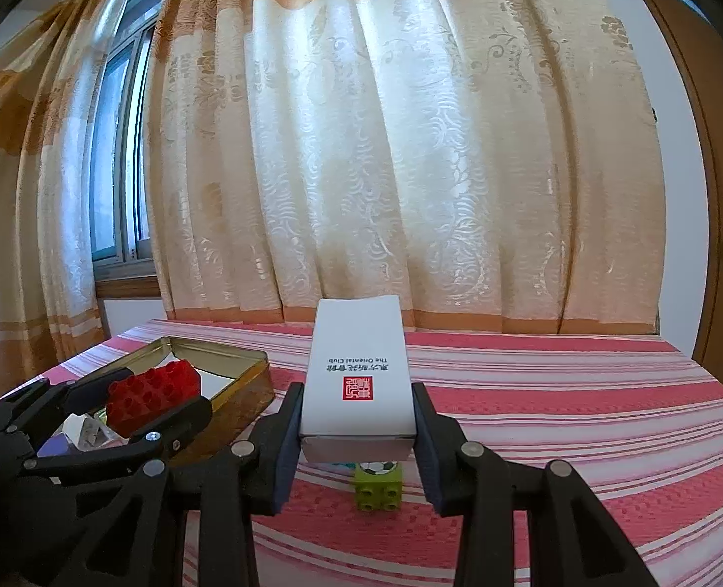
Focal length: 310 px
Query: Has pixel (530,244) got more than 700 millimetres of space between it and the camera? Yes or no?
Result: no
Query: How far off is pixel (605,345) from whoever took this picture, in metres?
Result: 0.385 metres
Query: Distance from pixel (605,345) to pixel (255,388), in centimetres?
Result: 52.6 centimetres
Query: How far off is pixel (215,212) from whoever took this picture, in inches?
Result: 21.3 inches
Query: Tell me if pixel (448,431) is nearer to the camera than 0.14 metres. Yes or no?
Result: yes
